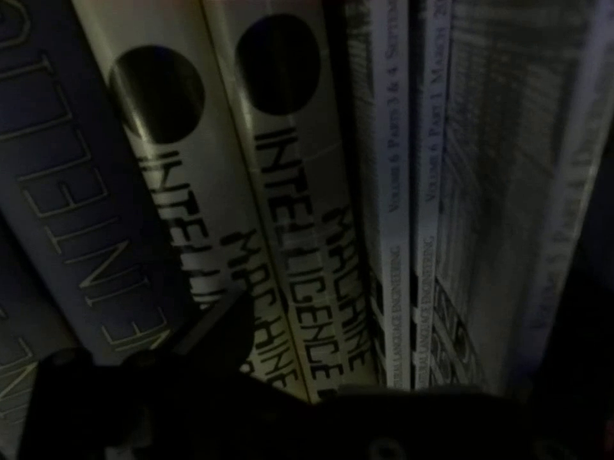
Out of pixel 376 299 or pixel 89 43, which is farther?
pixel 376 299

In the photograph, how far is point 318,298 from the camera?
149 millimetres

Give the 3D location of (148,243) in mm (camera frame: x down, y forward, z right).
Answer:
(4, 124, -46)

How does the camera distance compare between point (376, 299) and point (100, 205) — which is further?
point (376, 299)

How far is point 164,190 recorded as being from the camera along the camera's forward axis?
0.389 feet

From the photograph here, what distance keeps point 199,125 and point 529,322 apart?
0.313ft

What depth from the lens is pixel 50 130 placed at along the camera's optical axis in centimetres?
10.1

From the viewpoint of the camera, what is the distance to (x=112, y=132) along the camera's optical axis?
0.108 metres

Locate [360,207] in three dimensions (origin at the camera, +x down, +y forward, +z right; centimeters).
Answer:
(-0.7, 14.7, 1.7)

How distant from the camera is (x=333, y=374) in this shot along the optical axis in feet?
0.559

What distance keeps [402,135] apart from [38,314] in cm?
11.7

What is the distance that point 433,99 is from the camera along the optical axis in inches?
4.70

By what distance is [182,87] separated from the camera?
10.7 cm

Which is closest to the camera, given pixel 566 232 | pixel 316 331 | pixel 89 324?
pixel 566 232

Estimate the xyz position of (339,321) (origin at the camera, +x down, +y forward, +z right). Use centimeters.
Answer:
(3.3, 15.7, 1.1)

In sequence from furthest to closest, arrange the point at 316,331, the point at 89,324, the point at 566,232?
1. the point at 316,331
2. the point at 89,324
3. the point at 566,232

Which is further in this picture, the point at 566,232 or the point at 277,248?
the point at 277,248

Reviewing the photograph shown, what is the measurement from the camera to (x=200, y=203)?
0.122 metres

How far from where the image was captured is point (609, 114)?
87mm

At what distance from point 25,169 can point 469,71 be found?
111 mm

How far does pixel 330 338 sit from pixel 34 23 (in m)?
0.128

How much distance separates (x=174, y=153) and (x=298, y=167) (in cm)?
3.5
